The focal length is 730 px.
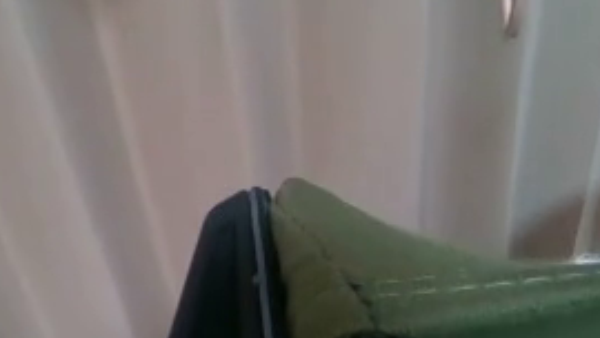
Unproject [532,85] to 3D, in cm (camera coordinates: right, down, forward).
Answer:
(28.9, -10.2, 96.8)

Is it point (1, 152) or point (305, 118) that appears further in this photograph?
point (305, 118)

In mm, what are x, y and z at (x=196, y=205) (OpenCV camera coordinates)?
(-117, 41, 796)

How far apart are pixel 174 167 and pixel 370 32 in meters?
0.254

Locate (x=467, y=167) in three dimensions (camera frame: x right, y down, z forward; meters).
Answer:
(0.216, 0.001, 0.987)

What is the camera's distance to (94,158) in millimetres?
704

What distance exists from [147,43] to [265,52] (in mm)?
127

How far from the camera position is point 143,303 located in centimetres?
81.9

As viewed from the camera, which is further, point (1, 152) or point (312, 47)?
point (312, 47)

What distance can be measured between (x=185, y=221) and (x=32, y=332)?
21.2 centimetres

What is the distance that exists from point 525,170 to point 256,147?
0.434m

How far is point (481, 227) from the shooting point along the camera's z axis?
1055 millimetres

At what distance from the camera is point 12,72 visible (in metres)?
0.623

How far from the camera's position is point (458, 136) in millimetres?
953

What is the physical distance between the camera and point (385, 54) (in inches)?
32.62

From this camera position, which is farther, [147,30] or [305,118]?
[305,118]

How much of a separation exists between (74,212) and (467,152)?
51.8cm

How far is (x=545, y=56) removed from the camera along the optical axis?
0.956m

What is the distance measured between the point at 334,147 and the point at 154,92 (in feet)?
0.787

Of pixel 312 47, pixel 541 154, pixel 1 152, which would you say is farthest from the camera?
pixel 541 154

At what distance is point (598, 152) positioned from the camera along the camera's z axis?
1.098m

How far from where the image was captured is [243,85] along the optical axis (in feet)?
2.454

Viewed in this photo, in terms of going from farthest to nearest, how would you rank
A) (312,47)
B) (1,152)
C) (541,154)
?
(541,154) → (312,47) → (1,152)
